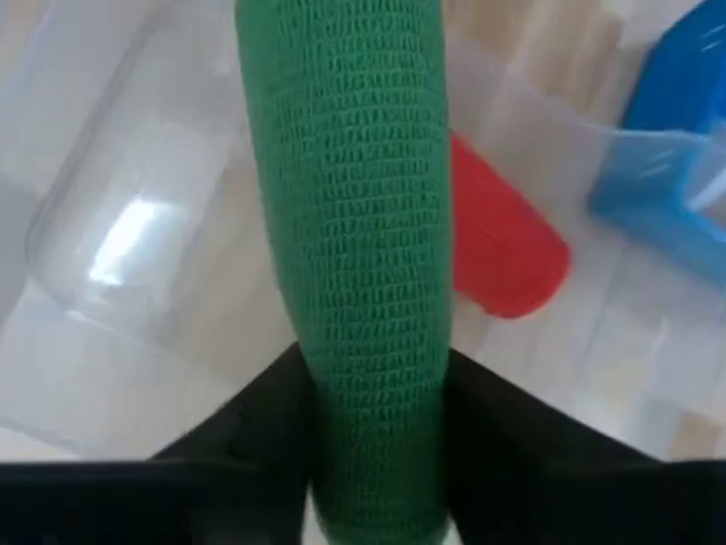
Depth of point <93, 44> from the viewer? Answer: 16.6 cm.
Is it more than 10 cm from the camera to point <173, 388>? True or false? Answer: True.
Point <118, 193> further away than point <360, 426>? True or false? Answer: True.
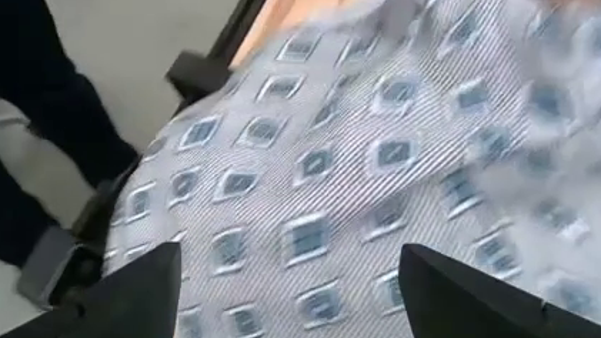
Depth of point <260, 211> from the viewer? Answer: 16.8 cm.
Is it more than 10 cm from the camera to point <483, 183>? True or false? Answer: True.
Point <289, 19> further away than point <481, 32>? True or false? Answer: True.
